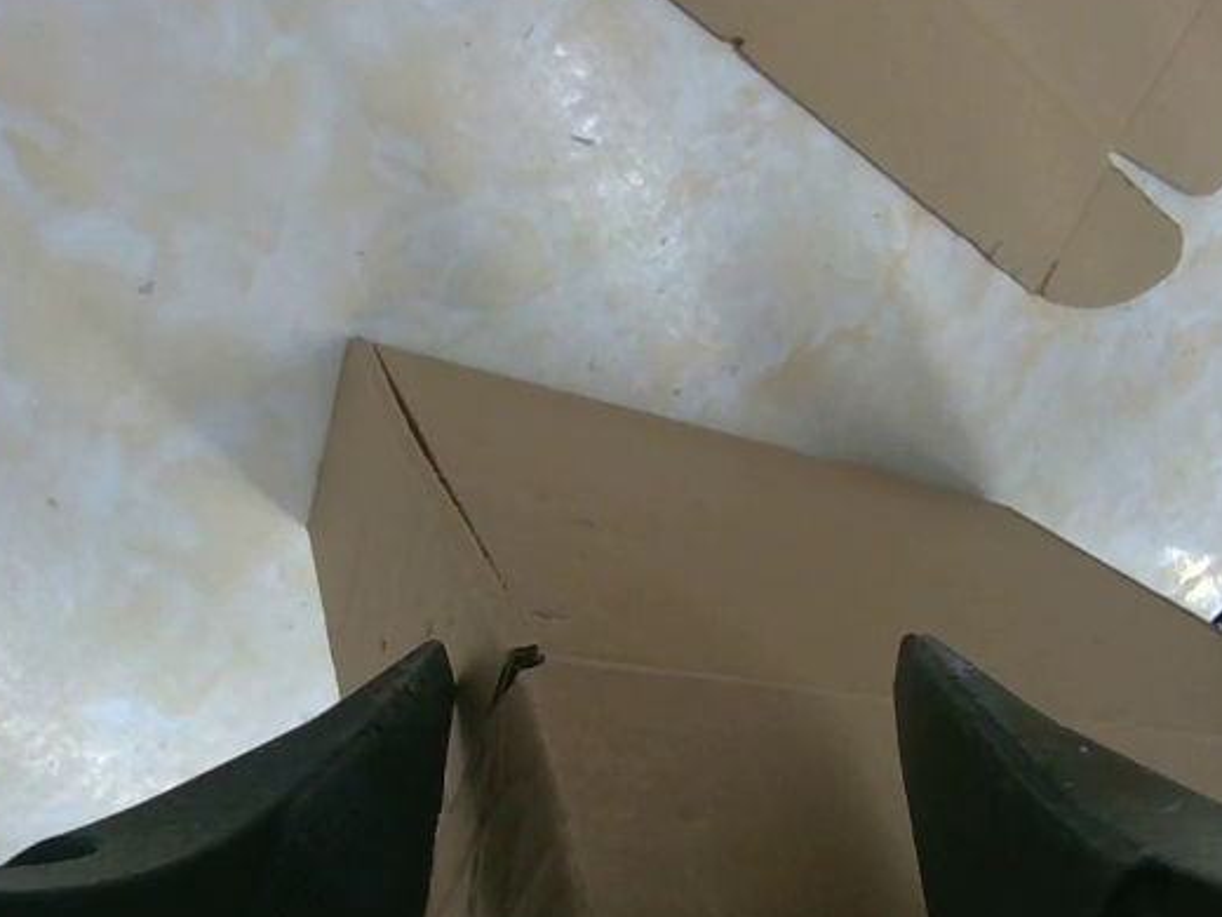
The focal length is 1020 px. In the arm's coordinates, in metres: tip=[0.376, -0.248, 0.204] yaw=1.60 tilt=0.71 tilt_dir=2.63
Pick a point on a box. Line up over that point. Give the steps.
Box: at (668, 579)
Spot straight below the gripper: (643, 628)
Gap right in the image ≈ 0.016 m
Gap up in the image ≈ -0.001 m
Image right, in the arm's axes = (cos(yaw), sin(yaw)) = (cos(1.60), sin(1.60)) = (-0.029, 1.000)
Image up, in the arm's axes = (-sin(yaw), cos(yaw)) = (-1.000, -0.029)
Move = gap right × image right + gap up × image up = 0.016 × (-0.029, 1.000) + (-0.001) × (-1.000, -0.029) = (0.001, 0.016) m
Goal = tip + move = (0.376, -0.248) + (0.001, 0.016) = (0.377, -0.232) m
Distance to move = √(0.001² + 0.016²) = 0.016 m
Lined up before moving (within 0.02 m)? 0.016 < 0.02, so yes
